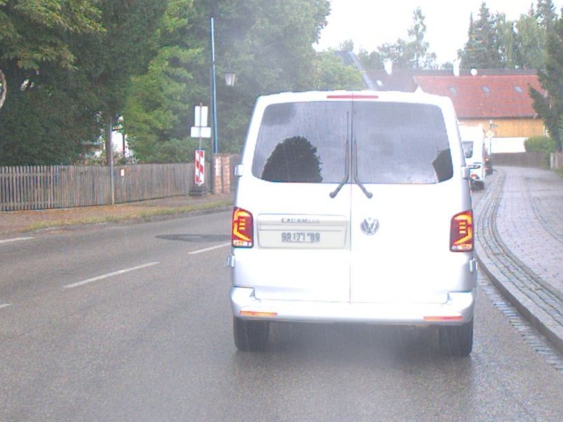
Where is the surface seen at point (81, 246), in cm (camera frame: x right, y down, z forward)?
(-320, 54, 1784)

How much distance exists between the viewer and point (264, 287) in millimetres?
8005

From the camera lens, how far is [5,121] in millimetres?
26135

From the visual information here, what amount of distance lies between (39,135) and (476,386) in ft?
65.6

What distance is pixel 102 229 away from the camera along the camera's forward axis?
2205 cm

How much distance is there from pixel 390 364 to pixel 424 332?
1.23 feet

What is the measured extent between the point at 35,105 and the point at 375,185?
1933cm

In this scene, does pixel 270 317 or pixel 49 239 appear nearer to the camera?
pixel 270 317

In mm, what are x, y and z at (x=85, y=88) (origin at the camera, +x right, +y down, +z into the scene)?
(-4764, -2834, 26952)

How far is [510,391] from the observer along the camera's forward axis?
754 centimetres

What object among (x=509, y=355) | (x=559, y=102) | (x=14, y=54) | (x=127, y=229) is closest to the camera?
(x=509, y=355)

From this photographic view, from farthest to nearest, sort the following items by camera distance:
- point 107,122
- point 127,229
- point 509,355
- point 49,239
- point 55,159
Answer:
point 107,122, point 55,159, point 127,229, point 49,239, point 509,355

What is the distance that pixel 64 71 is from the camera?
87.0ft

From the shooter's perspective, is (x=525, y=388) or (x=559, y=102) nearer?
(x=525, y=388)

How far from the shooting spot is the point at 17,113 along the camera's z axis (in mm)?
25881

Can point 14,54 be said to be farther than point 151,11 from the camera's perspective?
No

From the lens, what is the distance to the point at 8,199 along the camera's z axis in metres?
25.5

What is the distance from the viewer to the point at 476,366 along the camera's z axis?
26.5ft

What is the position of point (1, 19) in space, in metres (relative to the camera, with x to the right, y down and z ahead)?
(-5.71, -3.73, 22.54)

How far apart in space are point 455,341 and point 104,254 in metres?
10.0

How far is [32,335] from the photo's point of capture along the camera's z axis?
9.47m

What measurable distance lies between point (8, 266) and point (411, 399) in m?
8.64

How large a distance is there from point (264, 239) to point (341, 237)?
554 millimetres
